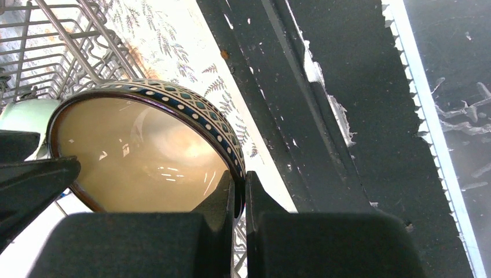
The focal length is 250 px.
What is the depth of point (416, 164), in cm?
20.2
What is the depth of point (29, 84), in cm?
46.3
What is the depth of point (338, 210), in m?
0.266
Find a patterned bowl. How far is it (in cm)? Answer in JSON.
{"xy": [150, 139], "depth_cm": 17.1}
